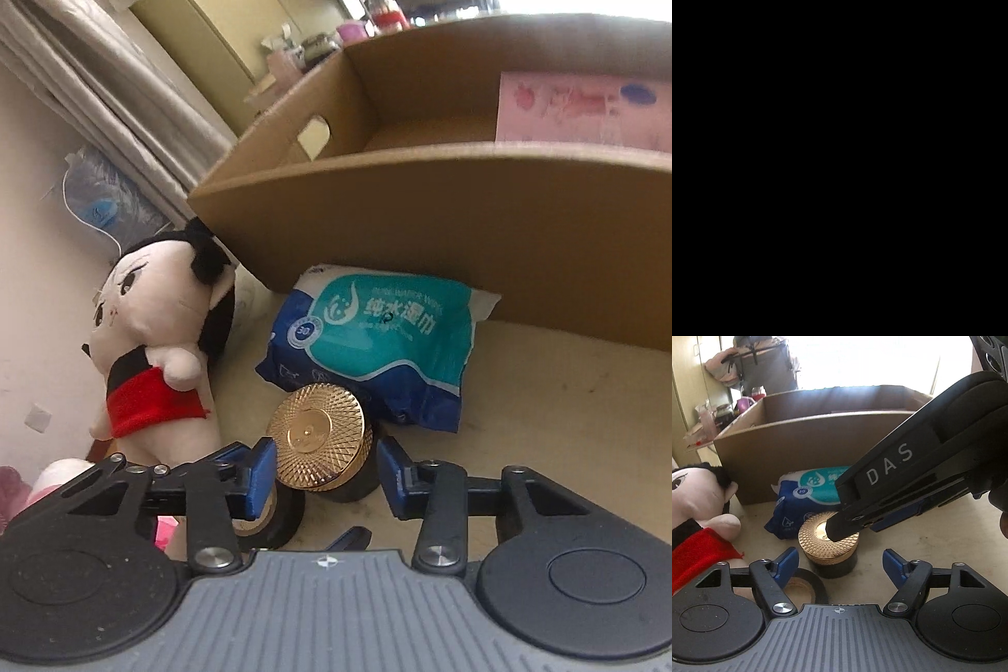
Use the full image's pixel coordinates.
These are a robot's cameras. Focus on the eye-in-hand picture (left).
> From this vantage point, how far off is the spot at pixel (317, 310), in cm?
19.1 centimetres
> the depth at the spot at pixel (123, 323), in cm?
22.5 centimetres
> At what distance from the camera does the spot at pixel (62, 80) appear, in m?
0.685 metres
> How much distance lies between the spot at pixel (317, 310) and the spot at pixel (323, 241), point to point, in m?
0.048 metres
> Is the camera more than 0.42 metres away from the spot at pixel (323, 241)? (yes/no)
no
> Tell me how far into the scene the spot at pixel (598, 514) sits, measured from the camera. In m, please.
0.059 metres
